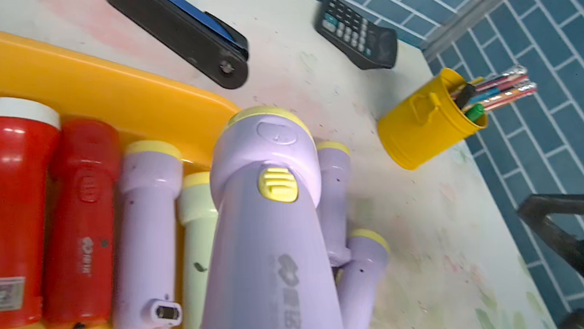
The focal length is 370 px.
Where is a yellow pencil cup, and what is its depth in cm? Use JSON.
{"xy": [423, 126], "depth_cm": 49.8}
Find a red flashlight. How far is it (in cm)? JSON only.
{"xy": [87, 158], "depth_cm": 23.8}
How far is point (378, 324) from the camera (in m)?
0.37
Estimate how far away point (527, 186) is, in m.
0.68
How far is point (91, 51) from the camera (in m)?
0.33
